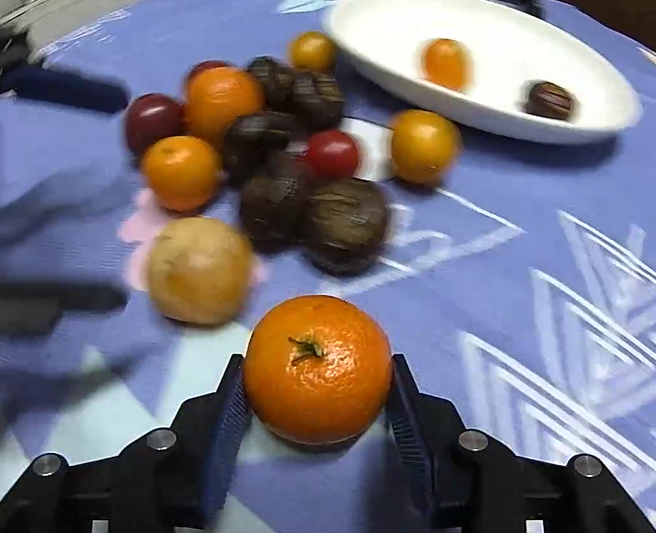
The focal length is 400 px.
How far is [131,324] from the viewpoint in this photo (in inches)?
5.80

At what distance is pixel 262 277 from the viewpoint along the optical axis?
0.164 metres

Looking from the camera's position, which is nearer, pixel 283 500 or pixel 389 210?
pixel 283 500

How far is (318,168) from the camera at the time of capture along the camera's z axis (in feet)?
0.601

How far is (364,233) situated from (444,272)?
0.132 feet

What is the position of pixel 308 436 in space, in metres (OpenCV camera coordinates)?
(-0.005, 0.047, 0.104)

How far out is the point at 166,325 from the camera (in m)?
0.148

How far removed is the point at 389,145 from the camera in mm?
189

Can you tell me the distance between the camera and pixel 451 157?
0.183 meters

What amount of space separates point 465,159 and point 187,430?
0.200 m

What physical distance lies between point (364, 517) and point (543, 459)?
6.7 cm

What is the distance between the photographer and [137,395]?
12.9cm

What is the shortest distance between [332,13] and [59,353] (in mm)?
295

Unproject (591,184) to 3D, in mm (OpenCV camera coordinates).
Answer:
(167, -51, 207)

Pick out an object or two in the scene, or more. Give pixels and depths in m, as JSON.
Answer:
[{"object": "dark brown fruit", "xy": [549, 100], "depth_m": 0.217}, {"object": "tan round fruit", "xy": [199, 270], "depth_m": 0.134}, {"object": "yellow-orange fruit", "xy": [423, 145], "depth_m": 0.178}, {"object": "large orange", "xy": [317, 367], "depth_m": 0.101}, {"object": "small orange fruit", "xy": [446, 63], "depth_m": 0.241}, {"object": "white plate", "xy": [381, 18], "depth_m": 0.313}]

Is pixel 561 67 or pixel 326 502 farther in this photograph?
pixel 561 67

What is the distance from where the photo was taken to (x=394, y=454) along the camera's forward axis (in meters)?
0.121
